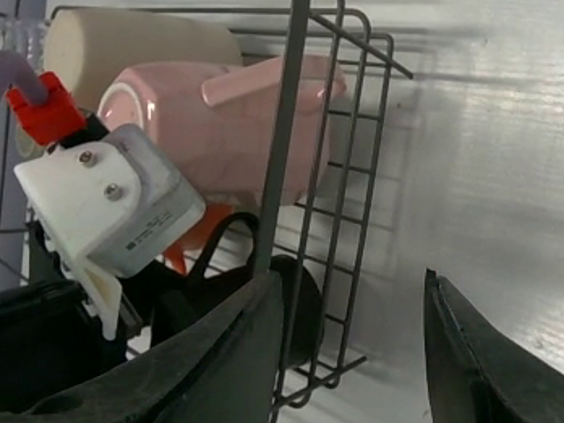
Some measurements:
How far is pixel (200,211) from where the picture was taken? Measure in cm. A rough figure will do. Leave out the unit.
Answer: 24
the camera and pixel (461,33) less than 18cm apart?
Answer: No
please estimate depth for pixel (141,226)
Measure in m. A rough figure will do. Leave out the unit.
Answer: 0.23
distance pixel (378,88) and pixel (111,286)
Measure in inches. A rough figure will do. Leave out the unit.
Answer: 8
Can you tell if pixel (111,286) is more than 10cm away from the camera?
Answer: Yes
